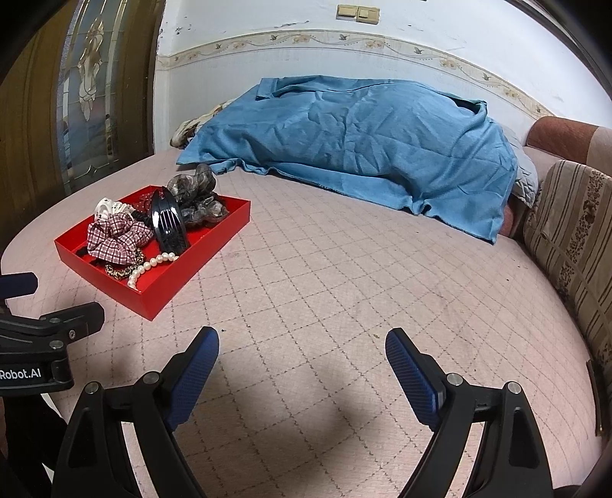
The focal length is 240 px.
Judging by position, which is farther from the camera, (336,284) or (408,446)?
(336,284)

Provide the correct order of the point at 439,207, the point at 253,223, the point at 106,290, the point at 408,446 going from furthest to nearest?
1. the point at 439,207
2. the point at 253,223
3. the point at 106,290
4. the point at 408,446

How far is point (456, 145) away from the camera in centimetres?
44.4

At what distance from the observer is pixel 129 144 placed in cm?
86.6

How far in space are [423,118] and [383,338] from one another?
55.2 cm

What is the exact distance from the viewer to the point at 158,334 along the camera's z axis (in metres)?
0.175

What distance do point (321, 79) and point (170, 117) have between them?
0.876 m

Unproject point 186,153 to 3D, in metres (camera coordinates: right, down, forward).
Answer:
(-0.356, -0.345, 0.603)

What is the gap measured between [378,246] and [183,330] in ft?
0.969

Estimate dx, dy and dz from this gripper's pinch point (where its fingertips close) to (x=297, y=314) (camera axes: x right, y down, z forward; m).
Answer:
(-0.006, 0.012, 0.097)

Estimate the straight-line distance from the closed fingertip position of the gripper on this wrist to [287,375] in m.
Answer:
0.064

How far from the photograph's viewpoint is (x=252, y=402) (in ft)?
0.475

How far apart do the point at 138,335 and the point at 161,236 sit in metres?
0.134

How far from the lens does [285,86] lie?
0.724 m

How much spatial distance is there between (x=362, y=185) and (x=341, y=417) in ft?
1.719

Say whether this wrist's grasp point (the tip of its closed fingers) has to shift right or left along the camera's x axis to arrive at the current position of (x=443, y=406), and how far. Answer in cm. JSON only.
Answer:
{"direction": "right", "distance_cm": 4.6}

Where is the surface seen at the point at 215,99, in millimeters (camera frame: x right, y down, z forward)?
(-414, -790, 867)

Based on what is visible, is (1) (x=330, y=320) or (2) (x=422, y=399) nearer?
(2) (x=422, y=399)

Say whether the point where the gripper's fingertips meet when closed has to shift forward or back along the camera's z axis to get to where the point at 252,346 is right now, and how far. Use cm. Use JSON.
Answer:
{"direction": "forward", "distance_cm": 5.7}

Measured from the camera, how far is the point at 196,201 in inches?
12.25

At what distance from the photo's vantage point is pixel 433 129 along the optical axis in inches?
17.67

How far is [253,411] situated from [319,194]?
1.507ft

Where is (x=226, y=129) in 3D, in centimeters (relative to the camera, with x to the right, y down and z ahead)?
(-23.2, -41.5, 60.7)

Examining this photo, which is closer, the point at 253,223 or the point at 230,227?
the point at 230,227

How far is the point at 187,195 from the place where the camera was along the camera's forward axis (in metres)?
0.299

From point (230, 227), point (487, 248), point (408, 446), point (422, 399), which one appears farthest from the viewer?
point (487, 248)

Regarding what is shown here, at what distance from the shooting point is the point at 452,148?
0.450m
